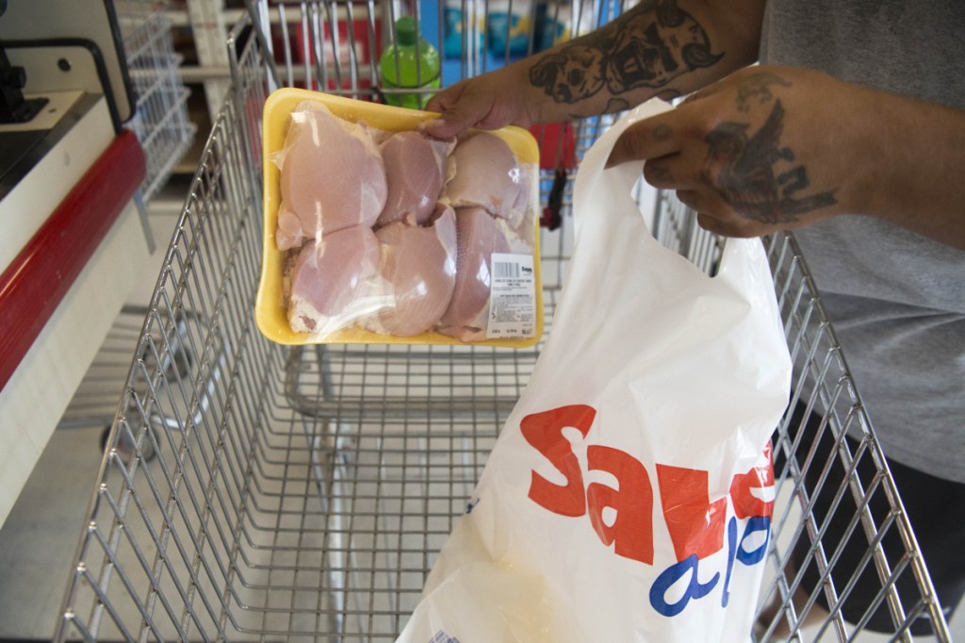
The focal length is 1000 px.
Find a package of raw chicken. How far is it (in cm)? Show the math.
Pixel: (395, 228)
Edges: (266, 186), (537, 274)
Span in pixels = √((537 - 266)² + (274 - 186)²) = 285 px
Physical span ≈ 27.6 cm
Distance = focal length × physical span / span in pixels = 1000 × 27.6 / 285 = 96.8 cm
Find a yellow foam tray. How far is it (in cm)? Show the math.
Pixel: (276, 257)
Edges: (265, 190), (538, 270)
Span in pixels = √((538 - 265)² + (270 - 190)²) = 284 px
Physical span ≈ 27.3 cm
Distance = focal length × physical span / span in pixels = 1000 × 27.3 / 284 = 96.1 cm
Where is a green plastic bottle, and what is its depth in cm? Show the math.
Pixel: (409, 66)
Edges: (407, 15), (411, 107)
Span in pixels = √((411 - 407)² + (107 - 15)²) = 92 px
Physical span ≈ 11.3 cm
Distance = focal length × physical span / span in pixels = 1000 × 11.3 / 92 = 122.8 cm
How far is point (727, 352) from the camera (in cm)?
80.5
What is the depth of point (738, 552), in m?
0.812
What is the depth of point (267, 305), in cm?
94.1
